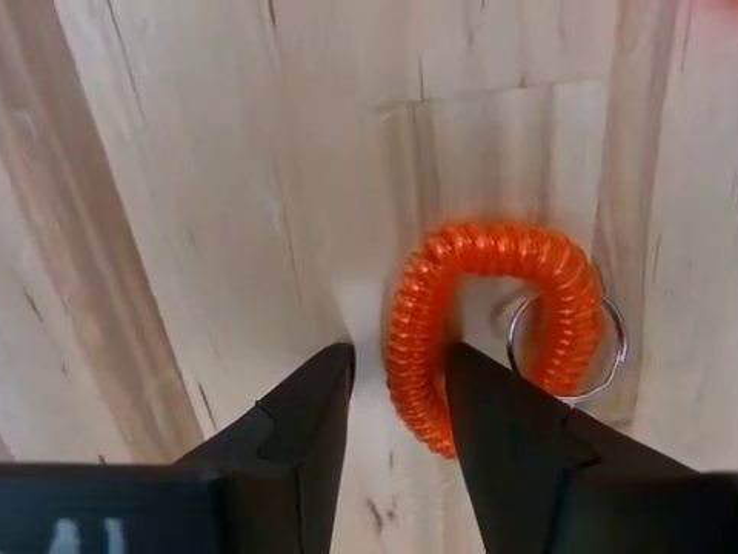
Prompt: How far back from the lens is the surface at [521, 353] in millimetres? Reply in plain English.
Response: The camera sees the surface at [521, 353] at a depth of 87 millimeters.

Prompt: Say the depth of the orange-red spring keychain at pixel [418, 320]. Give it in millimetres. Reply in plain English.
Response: From the viewpoint of this photo, the orange-red spring keychain at pixel [418, 320] is 78 millimeters away.

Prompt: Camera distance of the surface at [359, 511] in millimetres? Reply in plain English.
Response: The distance between the lens and the surface at [359, 511] is 101 millimeters.

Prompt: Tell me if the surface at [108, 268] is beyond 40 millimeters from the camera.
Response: Yep

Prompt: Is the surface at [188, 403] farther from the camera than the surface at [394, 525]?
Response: Nope

